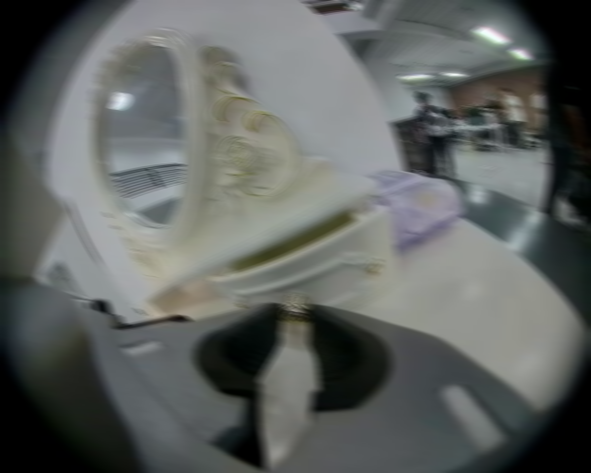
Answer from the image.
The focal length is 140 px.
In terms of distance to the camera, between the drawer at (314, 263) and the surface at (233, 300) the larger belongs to the surface at (233, 300).
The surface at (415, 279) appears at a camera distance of 109 mm.
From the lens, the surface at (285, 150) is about 195 mm away.
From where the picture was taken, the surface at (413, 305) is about 94 mm away.
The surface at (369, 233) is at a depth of 98 mm.
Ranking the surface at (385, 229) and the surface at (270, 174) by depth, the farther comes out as the surface at (270, 174).
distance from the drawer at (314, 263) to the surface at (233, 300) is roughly 96 mm
